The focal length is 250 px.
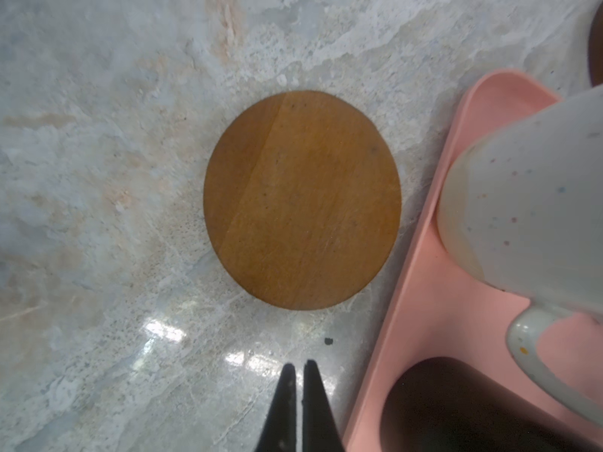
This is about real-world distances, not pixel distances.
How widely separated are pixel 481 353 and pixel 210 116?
0.701 ft

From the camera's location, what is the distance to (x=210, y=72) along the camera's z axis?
13.4 centimetres

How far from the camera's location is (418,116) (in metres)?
0.158

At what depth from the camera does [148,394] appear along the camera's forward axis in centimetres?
13.0

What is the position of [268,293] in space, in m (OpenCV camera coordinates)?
(-0.017, 0.033, 0.131)

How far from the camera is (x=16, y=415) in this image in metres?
0.120

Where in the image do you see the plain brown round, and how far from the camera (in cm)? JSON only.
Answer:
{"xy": [301, 199], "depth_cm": 13.7}

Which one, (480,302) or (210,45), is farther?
(480,302)

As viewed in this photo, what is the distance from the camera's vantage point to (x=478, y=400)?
0.394 feet

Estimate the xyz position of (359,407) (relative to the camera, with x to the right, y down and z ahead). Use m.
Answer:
(0.032, 0.094, 0.139)

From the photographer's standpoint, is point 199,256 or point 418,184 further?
point 418,184

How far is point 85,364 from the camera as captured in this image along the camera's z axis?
12.5cm

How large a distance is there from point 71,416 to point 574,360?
311 mm

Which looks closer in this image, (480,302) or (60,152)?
(60,152)

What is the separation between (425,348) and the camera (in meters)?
0.157

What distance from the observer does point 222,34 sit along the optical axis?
13.5 centimetres

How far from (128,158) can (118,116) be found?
20 mm

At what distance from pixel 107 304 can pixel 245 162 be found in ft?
0.320
